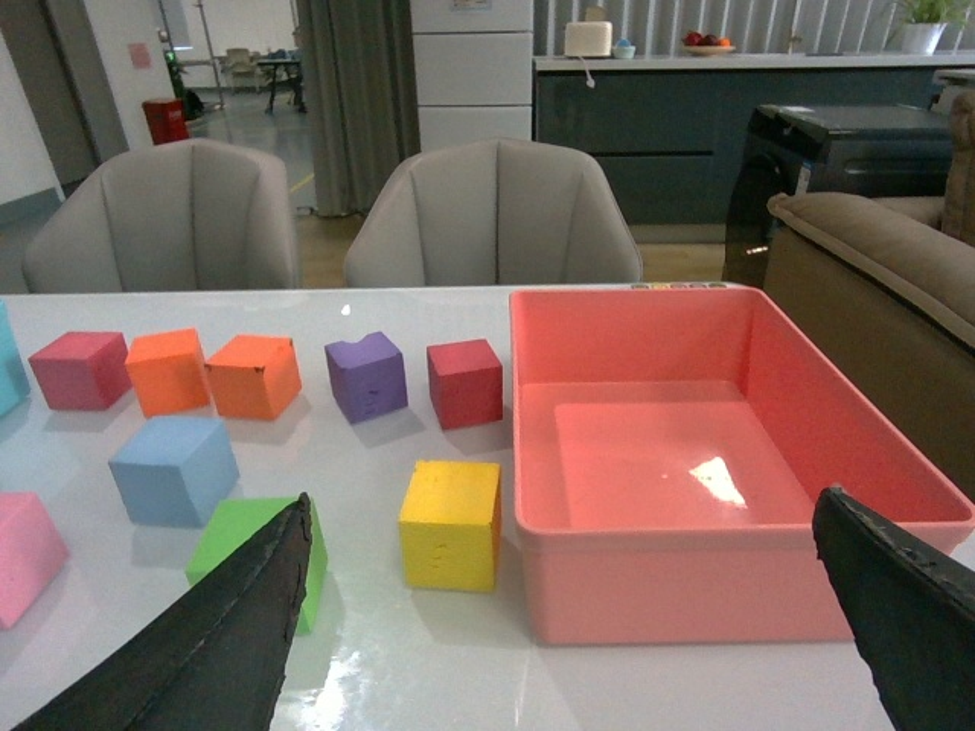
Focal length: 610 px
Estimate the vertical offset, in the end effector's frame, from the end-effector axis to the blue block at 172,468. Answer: down by 20.4 centimetres
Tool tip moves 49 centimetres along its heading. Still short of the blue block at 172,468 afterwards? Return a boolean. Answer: false
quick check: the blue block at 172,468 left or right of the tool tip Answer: left
